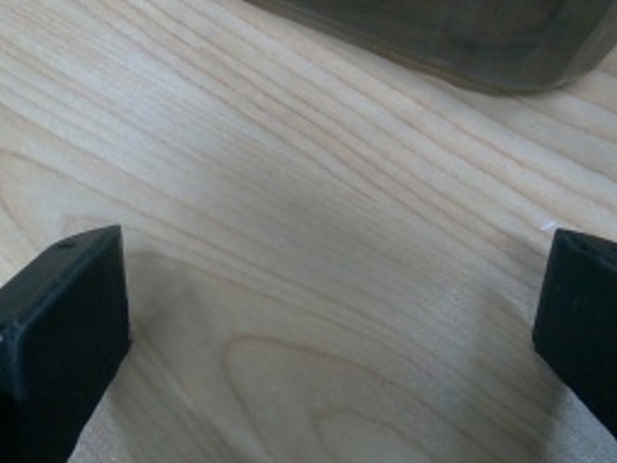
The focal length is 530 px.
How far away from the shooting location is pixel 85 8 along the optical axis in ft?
0.47

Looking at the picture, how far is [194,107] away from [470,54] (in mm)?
69

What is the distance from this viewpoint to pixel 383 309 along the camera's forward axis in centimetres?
10.5

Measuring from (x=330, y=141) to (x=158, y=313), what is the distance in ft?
0.18

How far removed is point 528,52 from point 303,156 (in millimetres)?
58

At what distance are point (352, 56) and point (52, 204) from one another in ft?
0.27

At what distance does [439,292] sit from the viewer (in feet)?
0.35

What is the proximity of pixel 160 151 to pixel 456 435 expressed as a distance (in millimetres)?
86

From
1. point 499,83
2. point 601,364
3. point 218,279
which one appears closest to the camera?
point 601,364

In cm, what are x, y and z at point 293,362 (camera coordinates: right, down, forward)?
(-0.3, 2.5, 9.9)

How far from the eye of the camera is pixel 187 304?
0.10 m

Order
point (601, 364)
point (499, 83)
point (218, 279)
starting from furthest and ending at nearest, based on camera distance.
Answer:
point (499, 83) > point (218, 279) > point (601, 364)

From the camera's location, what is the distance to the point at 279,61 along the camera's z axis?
5.33 inches

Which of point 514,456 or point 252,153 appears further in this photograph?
point 252,153

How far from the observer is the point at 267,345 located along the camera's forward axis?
100mm

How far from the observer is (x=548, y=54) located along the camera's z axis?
0.410 ft

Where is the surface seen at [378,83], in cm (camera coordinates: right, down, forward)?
(1.7, -3.7, 13.3)

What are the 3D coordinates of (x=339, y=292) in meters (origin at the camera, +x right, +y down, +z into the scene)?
(0.006, 0.012, 0.106)

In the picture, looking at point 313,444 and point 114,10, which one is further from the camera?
point 114,10

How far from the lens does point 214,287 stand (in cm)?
10.5

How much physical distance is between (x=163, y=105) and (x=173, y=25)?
28mm

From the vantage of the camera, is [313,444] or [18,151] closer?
[313,444]

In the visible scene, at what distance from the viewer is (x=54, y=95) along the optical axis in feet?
0.42
